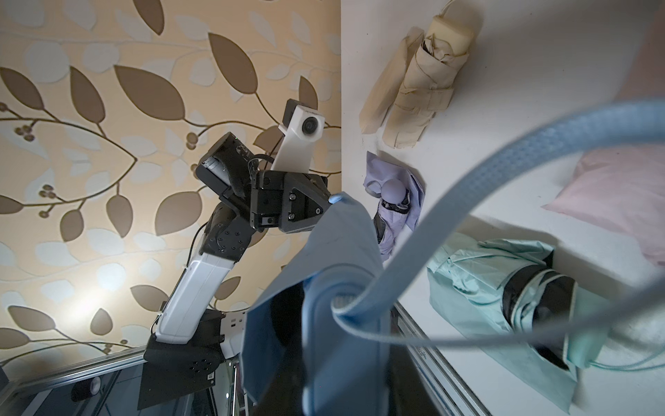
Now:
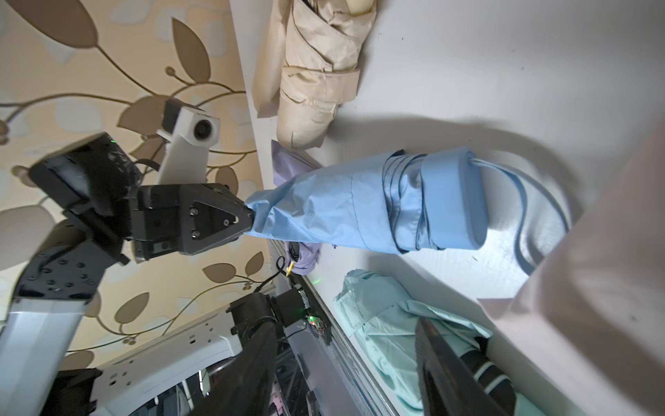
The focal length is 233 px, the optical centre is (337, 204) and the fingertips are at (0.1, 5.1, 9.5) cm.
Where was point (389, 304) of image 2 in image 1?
[469, 244]
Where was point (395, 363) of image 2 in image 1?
[478, 272]
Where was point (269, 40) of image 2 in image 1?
[388, 75]
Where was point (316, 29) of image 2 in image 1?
[431, 64]
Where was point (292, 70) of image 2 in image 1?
[408, 89]
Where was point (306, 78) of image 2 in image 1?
[417, 94]
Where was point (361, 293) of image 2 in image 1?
[446, 240]
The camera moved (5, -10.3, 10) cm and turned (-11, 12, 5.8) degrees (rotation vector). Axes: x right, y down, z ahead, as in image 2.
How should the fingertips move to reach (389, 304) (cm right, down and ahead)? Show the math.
Same point in image 1: (469, 244)
Lens distortion: small
Corrected for the turn = (469, 244) rotated by (11, -12, -5.8) degrees = (411, 187)
Parallax in y = 187 - 304 = -117 px
Pixels from centre = 187 - 204 = -17 px
Depth = (focal length * move down - pixels from centre * move ahead) / parallax = (233 * (-10.3) - (-17) * 10) / (-117) = (-2399.9 - (-170)) / (-117) = -2229.9 / (-117) = 19.1 cm
Right of the camera ≈ 4.2 cm
Down from the camera ≈ 7.7 cm
From the fingertips = (right, down, depth) - fingertips = (4.2, 7.7, 19.1) - (0.1, 5.1, 9.5) = (4.1, 2.6, 9.6) cm
Is that point where the fingertips would close? no
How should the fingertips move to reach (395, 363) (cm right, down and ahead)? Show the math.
Same point in image 1: (478, 272)
Lens distortion: small
Corrected for the turn = (478, 272) rotated by (11, -12, -5.8) degrees = (418, 211)
Parallax in y = 211 - 363 = -152 px
Pixels from centre = 211 - 204 = 7 px
Depth = (focal length * move down - pixels from centre * move ahead) / parallax = (233 * (-10.3) - 7 * 10) / (-152) = (-2399.9 - 70) / (-152) = -2469.9 / (-152) = 16.2 cm
Right of the camera ≈ 4.0 cm
Down from the camera ≈ 10.4 cm
From the fingertips = (right, down, depth) - fingertips = (4.0, 10.4, 16.2) - (0.1, 5.1, 9.5) = (3.9, 5.3, 6.7) cm
Is that point where the fingertips would close? no
